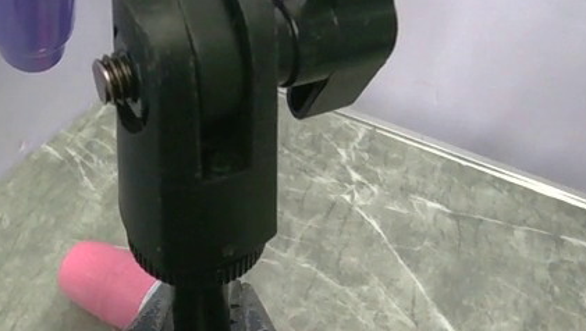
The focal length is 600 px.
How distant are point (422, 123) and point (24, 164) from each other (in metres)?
0.352

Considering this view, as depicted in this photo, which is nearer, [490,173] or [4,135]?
[4,135]

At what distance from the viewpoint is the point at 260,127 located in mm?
89

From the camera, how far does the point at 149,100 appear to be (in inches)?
3.31

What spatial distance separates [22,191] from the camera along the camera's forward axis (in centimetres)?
44.7

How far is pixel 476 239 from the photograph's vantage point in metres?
0.442

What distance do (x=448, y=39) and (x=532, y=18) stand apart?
65 mm

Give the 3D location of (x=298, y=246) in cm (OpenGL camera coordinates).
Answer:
(0.3, -5.8, -42.6)

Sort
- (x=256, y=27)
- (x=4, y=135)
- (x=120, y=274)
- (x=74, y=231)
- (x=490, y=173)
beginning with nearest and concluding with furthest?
(x=256, y=27), (x=120, y=274), (x=74, y=231), (x=4, y=135), (x=490, y=173)

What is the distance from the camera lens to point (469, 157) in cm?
51.2

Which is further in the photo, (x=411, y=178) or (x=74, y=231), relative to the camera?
(x=411, y=178)

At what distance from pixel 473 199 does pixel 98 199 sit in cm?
28.7

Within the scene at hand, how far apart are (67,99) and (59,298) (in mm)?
197

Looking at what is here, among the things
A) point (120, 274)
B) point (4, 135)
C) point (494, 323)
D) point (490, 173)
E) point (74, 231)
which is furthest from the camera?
point (490, 173)

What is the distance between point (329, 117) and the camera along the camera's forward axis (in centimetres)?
53.8

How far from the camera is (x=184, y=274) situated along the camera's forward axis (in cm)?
9.4

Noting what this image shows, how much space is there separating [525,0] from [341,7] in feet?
1.360

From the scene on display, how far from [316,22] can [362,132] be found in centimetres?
43.0

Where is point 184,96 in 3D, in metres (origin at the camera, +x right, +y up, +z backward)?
(-0.015, 0.009, -0.083)

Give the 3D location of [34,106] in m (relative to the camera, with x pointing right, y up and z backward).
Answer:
(-0.209, 0.048, -0.474)

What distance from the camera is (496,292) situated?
407mm

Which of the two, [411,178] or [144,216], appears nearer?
[144,216]

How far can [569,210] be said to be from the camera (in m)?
0.472
